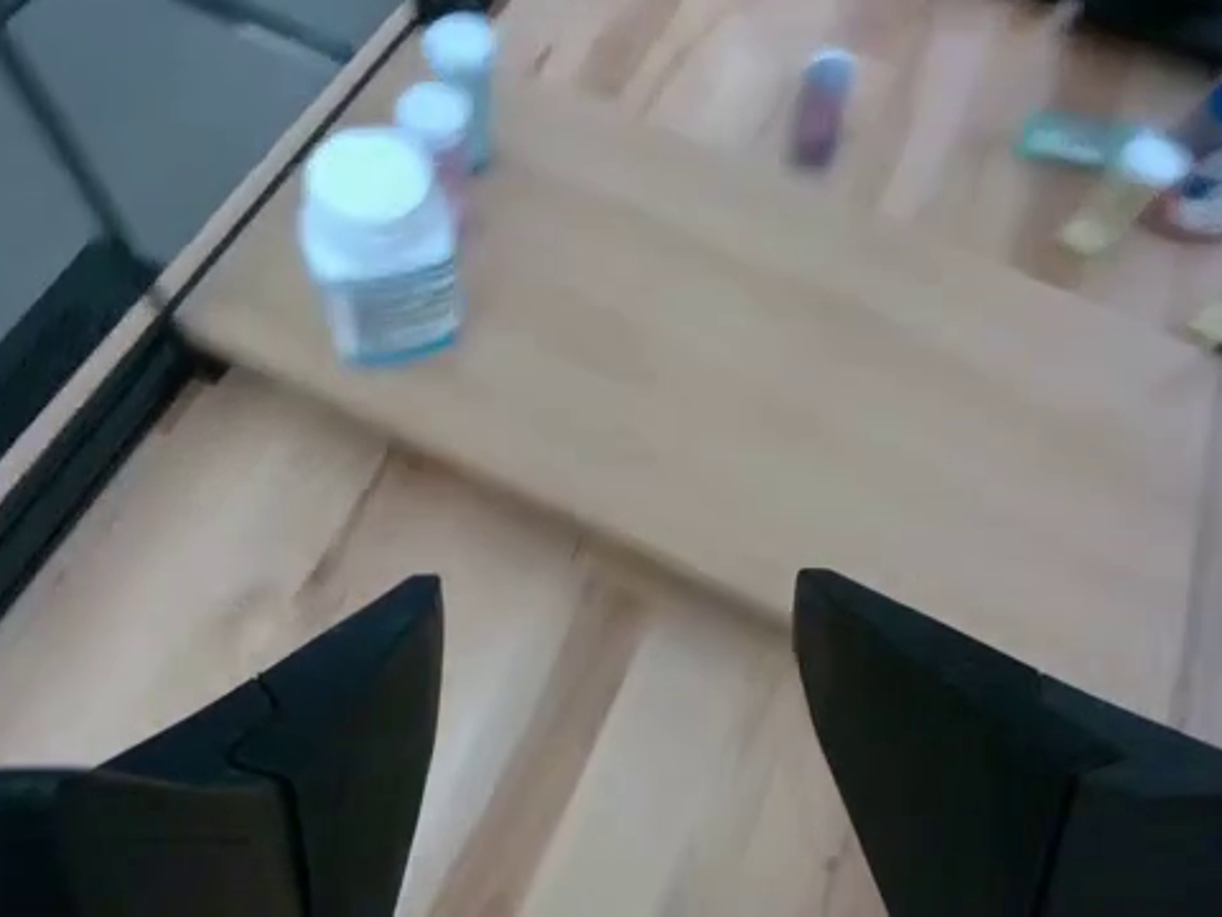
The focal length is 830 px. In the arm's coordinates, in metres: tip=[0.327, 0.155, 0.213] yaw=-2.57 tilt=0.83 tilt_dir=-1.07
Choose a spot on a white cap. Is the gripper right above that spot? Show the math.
White cap: pixel (436, 105)
Spot straight below the gripper: (528, 789)
Error right in the picture ≈ -0.041 m
Error up in the picture ≈ 0.220 m
Picture right, in the arm's axes = (cos(yaw), sin(yaw)) = (cos(-2.57), sin(-2.57)) = (-0.841, -0.541)
Picture up, in the arm's axes = (-sin(yaw), cos(yaw)) = (0.541, -0.841)
Move = error right · picture right + error up · picture up = -0.041 · (-0.841, -0.541) + 0.220 · (0.541, -0.841) = (0.154, -0.163) m
Target = tip + move = (0.327, 0.155) + (0.154, -0.163) = (0.481, -0.008) m
Length of the move = √(0.154² + (-0.163)²) = 0.224 m
Lined up (within 0.02 m)? 0.224 ≥ 0.02, so no
